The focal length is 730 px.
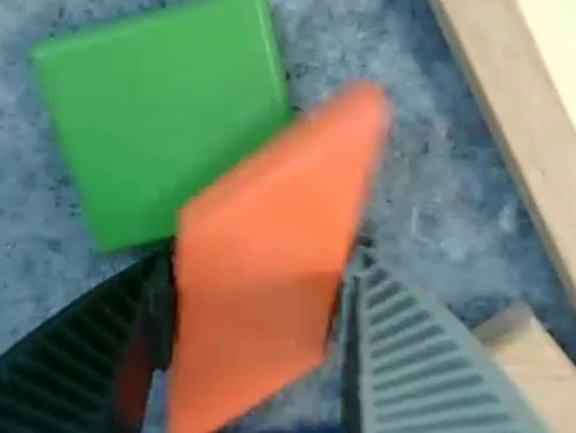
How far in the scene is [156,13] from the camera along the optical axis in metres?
0.103

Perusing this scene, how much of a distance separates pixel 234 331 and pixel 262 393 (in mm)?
14

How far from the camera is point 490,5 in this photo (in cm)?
10.4

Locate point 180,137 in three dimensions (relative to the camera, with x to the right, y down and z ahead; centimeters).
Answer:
(-1.6, -1.2, 10.8)

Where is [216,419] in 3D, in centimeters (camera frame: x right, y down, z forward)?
(-1.2, 3.4, 12.6)

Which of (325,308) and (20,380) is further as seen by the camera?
(325,308)

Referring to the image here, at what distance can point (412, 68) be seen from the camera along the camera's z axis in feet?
0.373

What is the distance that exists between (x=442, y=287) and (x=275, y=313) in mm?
30

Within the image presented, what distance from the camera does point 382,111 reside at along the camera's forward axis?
10.2cm

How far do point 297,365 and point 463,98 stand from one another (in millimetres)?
50

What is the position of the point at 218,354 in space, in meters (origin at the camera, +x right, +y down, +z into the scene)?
(-0.011, 0.022, 0.119)

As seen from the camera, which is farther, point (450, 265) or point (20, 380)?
point (450, 265)

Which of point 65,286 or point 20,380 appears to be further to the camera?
point 65,286

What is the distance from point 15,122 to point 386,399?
7.2 cm

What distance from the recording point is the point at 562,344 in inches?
5.14

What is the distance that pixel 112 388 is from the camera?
9.5 cm

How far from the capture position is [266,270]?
111mm

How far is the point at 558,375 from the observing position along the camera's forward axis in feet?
0.405

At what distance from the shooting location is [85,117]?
10.7 centimetres

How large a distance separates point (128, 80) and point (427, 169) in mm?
49

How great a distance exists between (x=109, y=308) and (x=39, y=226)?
2.3cm
